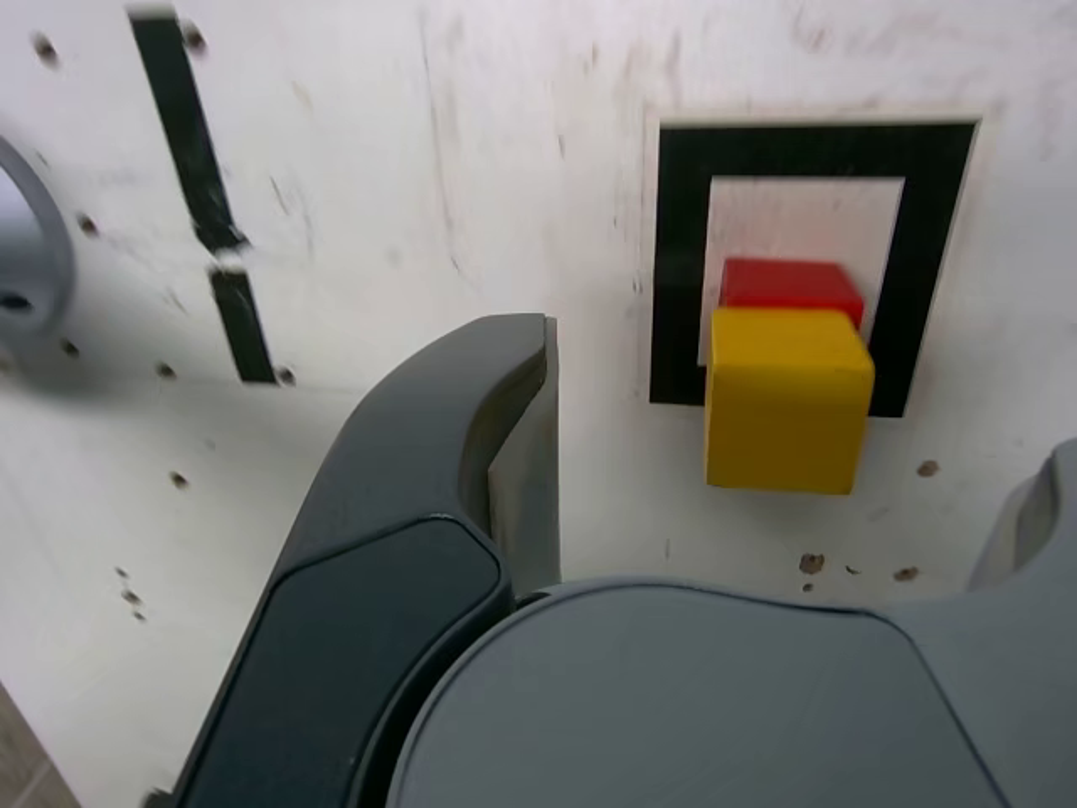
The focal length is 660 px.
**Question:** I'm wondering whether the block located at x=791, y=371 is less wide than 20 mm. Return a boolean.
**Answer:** false

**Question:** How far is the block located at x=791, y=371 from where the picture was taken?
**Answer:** 17.4 cm

